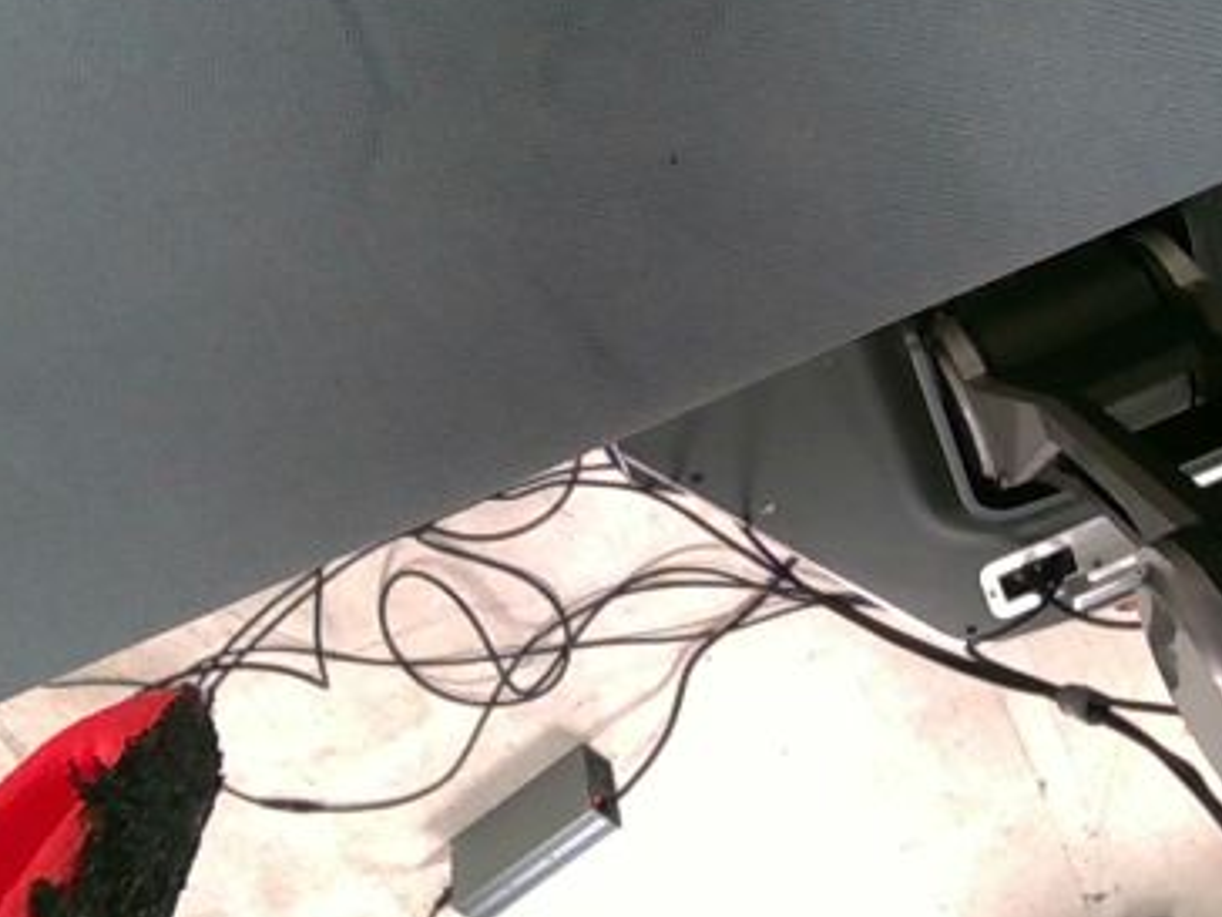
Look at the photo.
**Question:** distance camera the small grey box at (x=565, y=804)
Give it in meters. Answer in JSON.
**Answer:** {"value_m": 1.431}

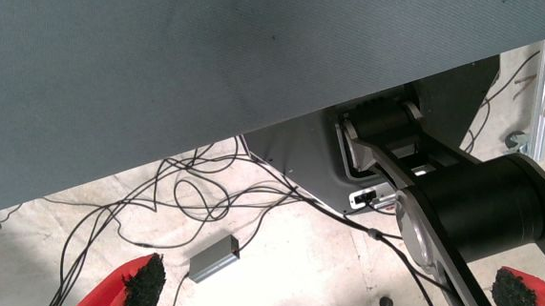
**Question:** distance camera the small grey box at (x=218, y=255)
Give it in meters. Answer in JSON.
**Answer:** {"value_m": 1.418}

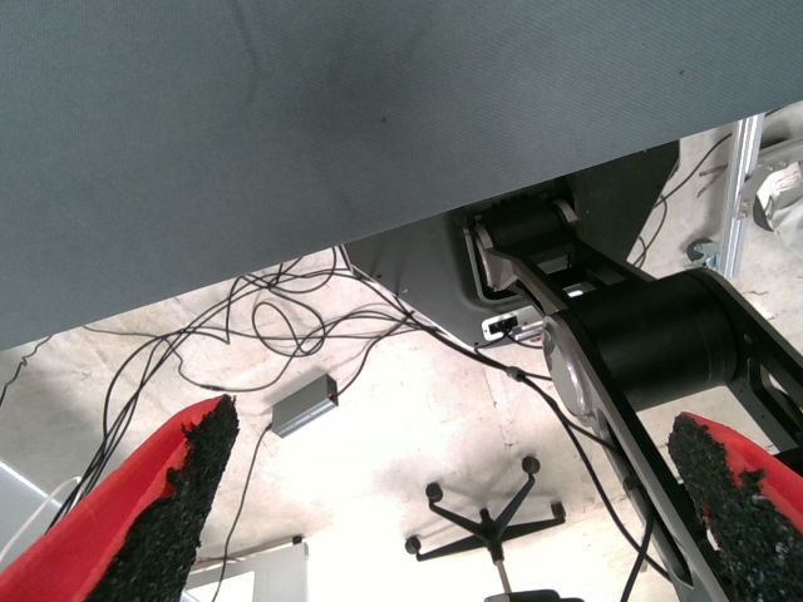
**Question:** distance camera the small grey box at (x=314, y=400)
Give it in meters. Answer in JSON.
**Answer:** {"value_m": 1.410}

